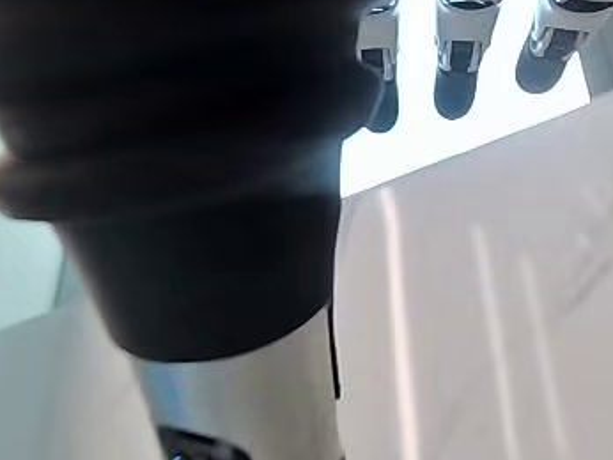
Input: What's the camera's distance to pixel (424, 257)?
[A] 0.58 m
[B] 0.97 m
Output: [B] 0.97 m
Input: Distance from pixel (424, 257) to pixel (505, 383)?
[A] 0.41 m
[B] 0.26 m
[C] 0.16 m
Output: [B] 0.26 m
Input: Need depth of pixel (505, 383) from the camera.
[A] 0.43 m
[B] 0.82 m
Output: [B] 0.82 m
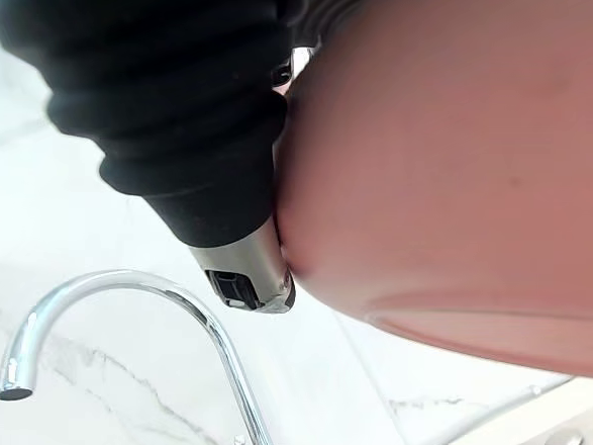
Input: What's the camera's distance to pixel (191, 228)?
[A] 0.12 m
[B] 0.06 m
[C] 0.17 m
[D] 0.09 m
Output: [B] 0.06 m
Input: Distance from pixel (471, 50) to pixel (317, 411)?
[A] 0.10 m
[B] 0.46 m
[C] 0.21 m
Output: [B] 0.46 m
Input: Need depth of pixel (60, 63) from the camera.
[A] 0.06 m
[B] 0.04 m
Output: [B] 0.04 m
